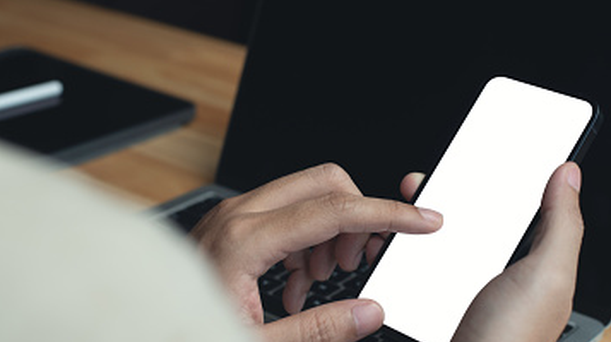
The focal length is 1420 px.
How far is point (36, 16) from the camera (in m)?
1.280
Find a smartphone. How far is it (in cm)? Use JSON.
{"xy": [478, 207], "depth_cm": 71.6}
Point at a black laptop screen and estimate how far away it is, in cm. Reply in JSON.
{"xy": [437, 47], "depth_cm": 83.9}
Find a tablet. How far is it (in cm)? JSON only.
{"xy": [43, 103], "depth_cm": 104.4}
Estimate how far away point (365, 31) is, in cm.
87.0
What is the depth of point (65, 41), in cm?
120.2
